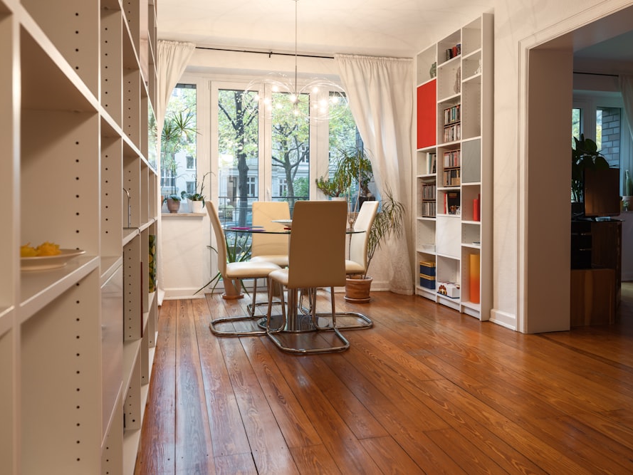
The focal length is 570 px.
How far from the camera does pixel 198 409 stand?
267 centimetres

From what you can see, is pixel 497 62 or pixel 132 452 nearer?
pixel 132 452

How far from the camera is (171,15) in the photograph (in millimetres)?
5194

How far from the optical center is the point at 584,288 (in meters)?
4.41

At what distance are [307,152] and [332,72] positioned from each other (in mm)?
903

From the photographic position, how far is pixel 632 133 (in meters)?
6.83

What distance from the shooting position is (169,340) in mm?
3983

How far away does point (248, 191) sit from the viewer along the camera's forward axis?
6.16m

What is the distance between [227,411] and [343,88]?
13.6 ft

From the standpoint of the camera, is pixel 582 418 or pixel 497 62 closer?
pixel 582 418

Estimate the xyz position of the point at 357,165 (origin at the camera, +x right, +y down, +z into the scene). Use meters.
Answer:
(0.44, -0.78, 6.08)

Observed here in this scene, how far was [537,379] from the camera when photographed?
3056 millimetres

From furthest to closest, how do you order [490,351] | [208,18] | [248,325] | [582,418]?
[208,18] > [248,325] > [490,351] > [582,418]

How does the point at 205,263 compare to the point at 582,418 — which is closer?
the point at 582,418

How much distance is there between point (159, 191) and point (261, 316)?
6.01 ft

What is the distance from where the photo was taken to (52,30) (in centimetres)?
111

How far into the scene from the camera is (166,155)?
5.86 m

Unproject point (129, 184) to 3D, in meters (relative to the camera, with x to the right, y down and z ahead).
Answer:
(-0.80, -0.22, 2.43)

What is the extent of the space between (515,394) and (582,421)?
41 centimetres

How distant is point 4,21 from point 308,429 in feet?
6.96

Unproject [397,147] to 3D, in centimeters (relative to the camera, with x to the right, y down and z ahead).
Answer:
(87, -96, 604)

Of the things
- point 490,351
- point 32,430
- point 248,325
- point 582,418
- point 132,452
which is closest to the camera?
point 32,430

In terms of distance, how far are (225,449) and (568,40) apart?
3475 millimetres
